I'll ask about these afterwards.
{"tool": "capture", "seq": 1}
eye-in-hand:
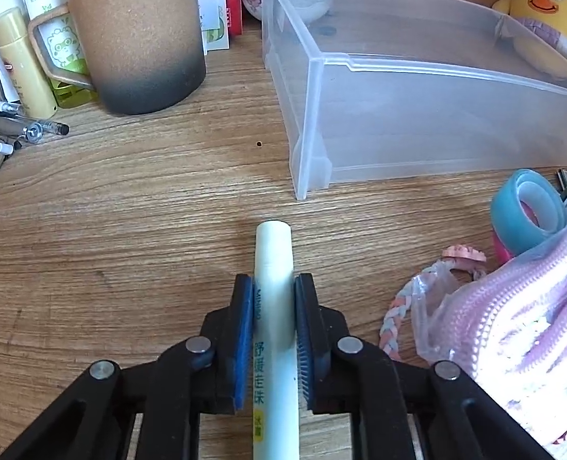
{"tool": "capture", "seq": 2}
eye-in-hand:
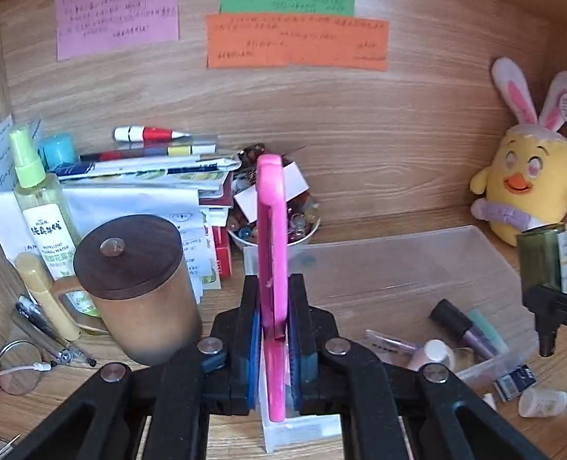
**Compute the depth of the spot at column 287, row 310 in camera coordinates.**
10.1 cm

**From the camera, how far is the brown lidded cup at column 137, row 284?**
19.5 cm

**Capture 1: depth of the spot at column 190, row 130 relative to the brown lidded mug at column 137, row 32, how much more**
4.6 cm

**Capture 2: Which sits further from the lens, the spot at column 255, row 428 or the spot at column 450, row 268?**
the spot at column 450, row 268

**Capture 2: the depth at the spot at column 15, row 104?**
26.3 cm

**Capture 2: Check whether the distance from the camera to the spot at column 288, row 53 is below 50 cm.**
yep

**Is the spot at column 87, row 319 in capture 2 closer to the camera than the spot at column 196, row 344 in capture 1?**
nope

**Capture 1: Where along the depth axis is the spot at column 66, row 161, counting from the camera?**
17.2 cm

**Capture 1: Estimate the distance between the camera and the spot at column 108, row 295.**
12.7 cm

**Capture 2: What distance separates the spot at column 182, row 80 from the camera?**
30.6 cm

